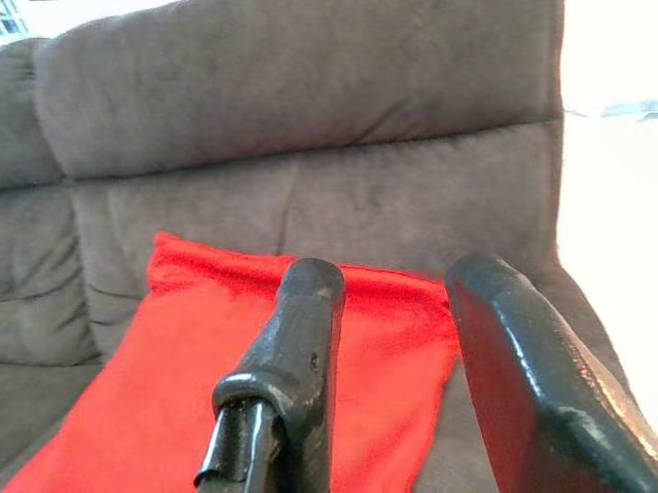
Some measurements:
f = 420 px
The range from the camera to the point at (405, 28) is 0.390 metres.
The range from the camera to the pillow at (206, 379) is 0.411 metres.
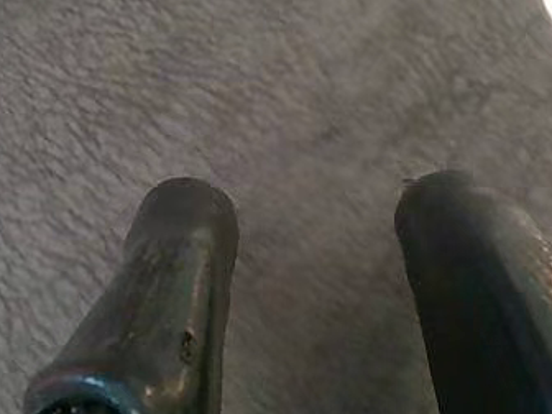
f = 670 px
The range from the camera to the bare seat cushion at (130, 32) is 0.149 metres.
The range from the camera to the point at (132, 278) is 0.071 metres.
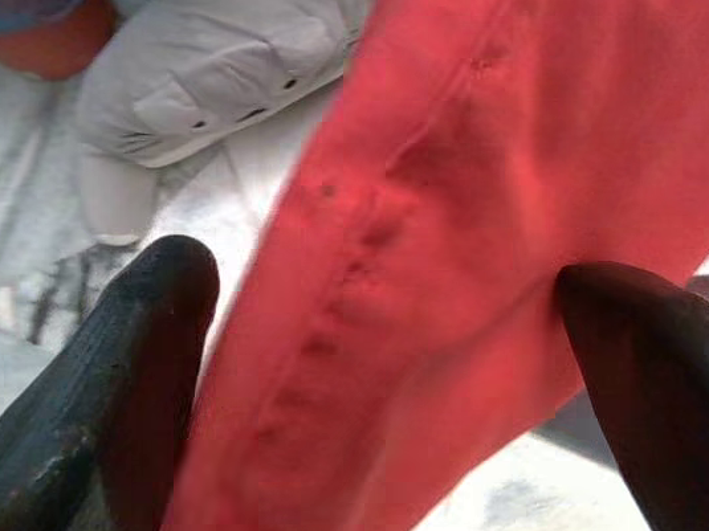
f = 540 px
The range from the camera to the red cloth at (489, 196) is 0.078 metres.
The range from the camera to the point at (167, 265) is 0.076 metres.
